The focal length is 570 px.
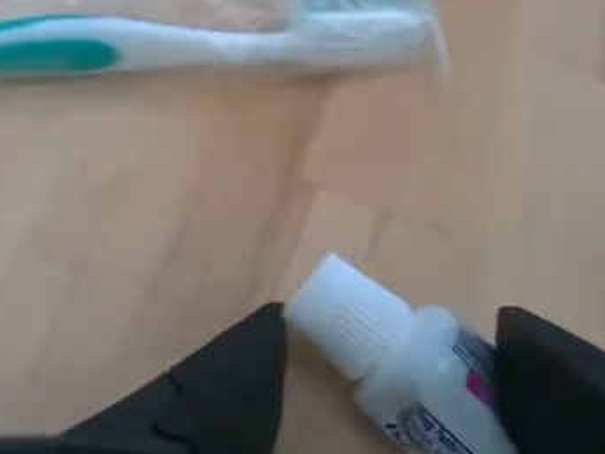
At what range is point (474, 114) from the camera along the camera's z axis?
140 mm

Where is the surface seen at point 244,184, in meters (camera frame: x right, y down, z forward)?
(-0.012, -0.009, 0.123)

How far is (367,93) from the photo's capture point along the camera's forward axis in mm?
138

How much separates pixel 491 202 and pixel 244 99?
2.44 inches

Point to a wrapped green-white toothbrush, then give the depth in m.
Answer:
(56, 46), 0.124 m

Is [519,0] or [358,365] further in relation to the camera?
[519,0]

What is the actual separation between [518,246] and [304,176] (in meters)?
0.051

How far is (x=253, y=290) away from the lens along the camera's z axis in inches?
4.50

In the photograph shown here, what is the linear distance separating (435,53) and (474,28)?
0.016 m

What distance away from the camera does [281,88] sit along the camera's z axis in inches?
5.29

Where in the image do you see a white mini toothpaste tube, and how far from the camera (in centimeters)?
[409,383], 9.0 centimeters

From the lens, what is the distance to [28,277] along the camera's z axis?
0.359 feet

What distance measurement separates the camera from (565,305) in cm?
12.2

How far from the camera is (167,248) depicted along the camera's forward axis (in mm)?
115

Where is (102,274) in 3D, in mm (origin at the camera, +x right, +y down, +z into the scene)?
(-38, 9, 111)

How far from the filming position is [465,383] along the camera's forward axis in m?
0.092

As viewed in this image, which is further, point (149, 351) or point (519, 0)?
point (519, 0)

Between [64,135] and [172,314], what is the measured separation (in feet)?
0.146

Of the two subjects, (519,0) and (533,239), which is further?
(519,0)
